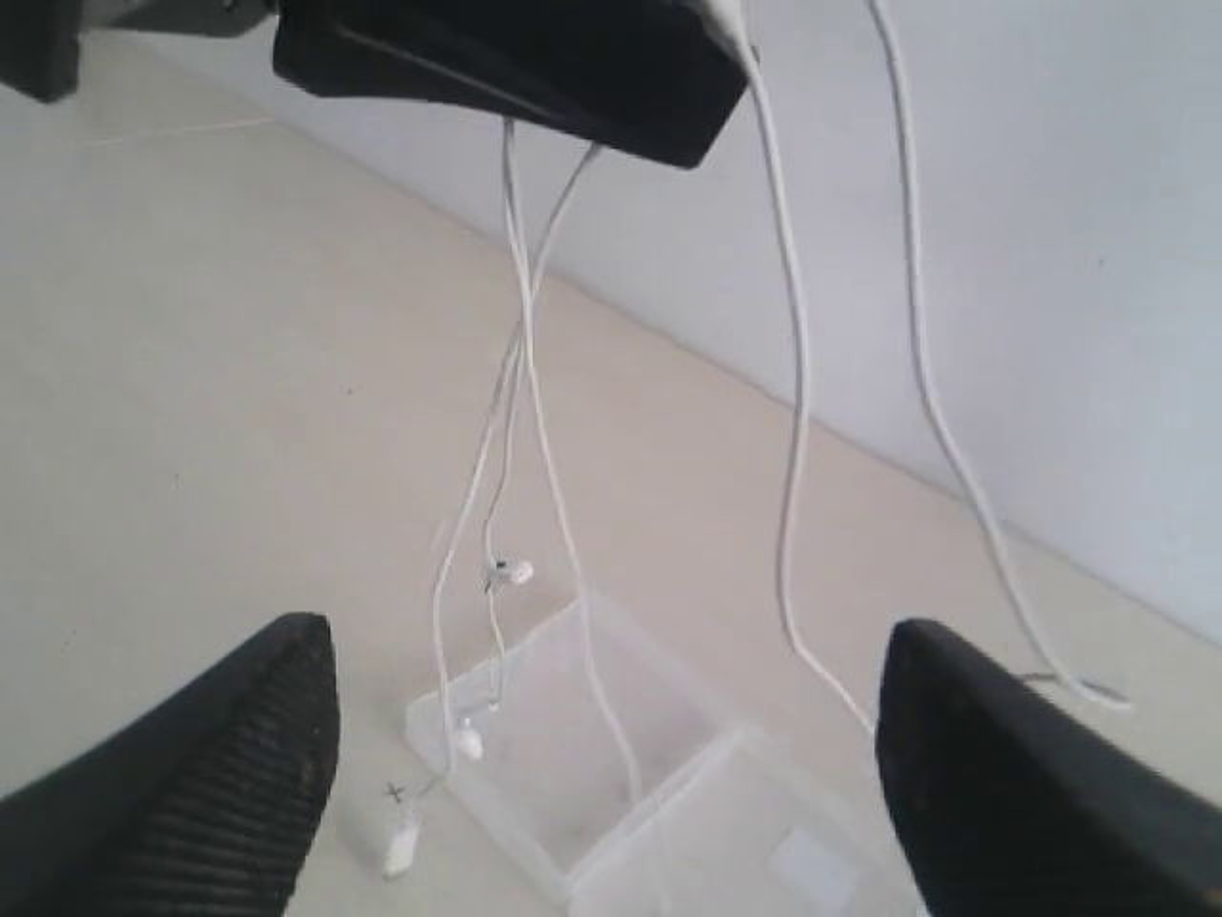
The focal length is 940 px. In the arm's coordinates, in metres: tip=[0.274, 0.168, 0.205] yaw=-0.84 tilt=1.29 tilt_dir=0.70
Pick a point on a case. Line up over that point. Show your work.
Case: at (545, 774)
Where the gripper would land: below the picture
Gap right in the picture ≈ 0.008 m
Gap up in the picture ≈ 0.148 m
Picture right, in the arm's axes = (cos(yaw), sin(yaw)) = (cos(-0.84), sin(-0.84)) = (0.667, -0.745)
Picture up, in the arm's axes = (-sin(yaw), cos(yaw)) = (0.745, 0.667)
Move = gap right × picture right + gap up × picture up = 0.008 × (0.667, -0.745) + 0.148 × (0.745, 0.667) = (0.116, 0.093) m
New position = tip + move = (0.274, 0.168) + (0.116, 0.093) = (0.390, 0.261) m
Length of the move = √(0.116² + 0.093²) = 0.149 m
Already lined up (within 0.02 m)? 0.149 ≥ 0.02, so no
